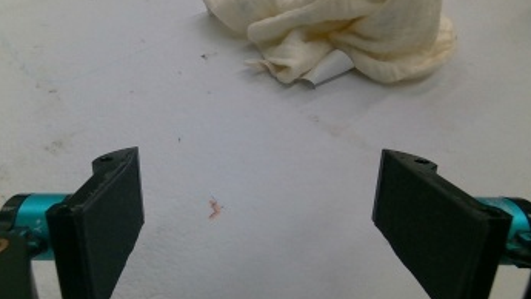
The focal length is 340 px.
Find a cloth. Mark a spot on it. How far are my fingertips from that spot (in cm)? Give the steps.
Where the fingertips would meet: at (254, 174), depth ≈ 11.4 cm
Cloth: at (350, 26), depth ≈ 24.6 cm
Forward = object depth − fingertip depth = 24.6 − 11.4 = 13.2 cm
Right of the fingertips ≈ 8.2 cm
Down from the fingertips ≈ -10.0 cm
Straight-line distance = √(forward² + right² + down²) = √(13.2² + 8.2² + (-10.0)²) = 18.5 cm
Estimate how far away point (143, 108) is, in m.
0.227
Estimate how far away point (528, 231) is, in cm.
7.1
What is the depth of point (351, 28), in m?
0.244
